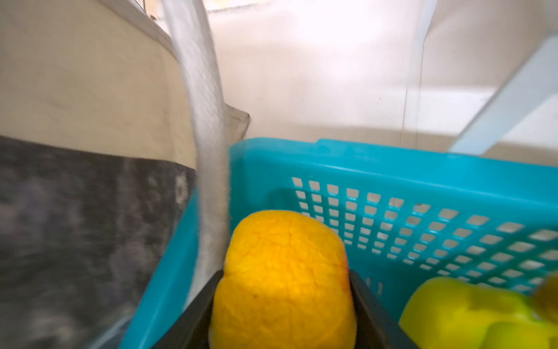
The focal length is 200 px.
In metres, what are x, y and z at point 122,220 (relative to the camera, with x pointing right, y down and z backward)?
(-0.091, 0.026, -0.108)

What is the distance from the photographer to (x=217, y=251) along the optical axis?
95 millimetres

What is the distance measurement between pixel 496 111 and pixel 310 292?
8.1cm

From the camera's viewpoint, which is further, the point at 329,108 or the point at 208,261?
the point at 329,108

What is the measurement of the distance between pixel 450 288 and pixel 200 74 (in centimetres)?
15.6

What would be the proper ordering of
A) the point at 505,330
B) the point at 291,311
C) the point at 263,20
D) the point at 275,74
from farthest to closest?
the point at 263,20 > the point at 275,74 > the point at 505,330 > the point at 291,311

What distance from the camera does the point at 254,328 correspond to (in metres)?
0.061

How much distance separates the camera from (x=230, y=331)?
0.063 meters

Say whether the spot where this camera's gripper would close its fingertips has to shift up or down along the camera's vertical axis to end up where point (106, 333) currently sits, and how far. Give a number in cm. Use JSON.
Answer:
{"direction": "down", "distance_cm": 1.8}

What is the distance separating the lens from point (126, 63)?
0.409ft

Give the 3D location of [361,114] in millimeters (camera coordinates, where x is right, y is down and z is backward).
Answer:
(88, -60, -226)

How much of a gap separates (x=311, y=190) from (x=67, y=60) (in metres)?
0.141

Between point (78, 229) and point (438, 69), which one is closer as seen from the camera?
point (78, 229)

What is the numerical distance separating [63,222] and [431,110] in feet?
0.940

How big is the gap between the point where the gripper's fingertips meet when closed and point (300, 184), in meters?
0.050

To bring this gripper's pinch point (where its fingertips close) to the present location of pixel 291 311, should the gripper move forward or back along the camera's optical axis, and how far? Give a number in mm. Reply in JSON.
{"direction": "back", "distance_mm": 33}

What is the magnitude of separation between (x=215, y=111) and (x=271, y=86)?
0.734 ft

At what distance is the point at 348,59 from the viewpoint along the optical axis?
0.873ft

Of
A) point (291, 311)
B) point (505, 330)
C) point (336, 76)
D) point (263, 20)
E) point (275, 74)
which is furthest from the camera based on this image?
point (263, 20)

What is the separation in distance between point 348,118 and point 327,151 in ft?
0.485

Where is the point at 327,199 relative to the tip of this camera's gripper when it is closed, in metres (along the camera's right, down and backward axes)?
(0.026, -0.034, -0.020)

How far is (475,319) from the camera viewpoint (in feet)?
0.297

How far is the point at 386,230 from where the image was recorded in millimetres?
116

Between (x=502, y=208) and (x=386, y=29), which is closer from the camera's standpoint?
(x=502, y=208)

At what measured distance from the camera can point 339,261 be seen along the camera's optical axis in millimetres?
77

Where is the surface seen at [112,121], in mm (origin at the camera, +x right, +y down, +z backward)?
(-100, -26, -113)

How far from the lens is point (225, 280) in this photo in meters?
0.073
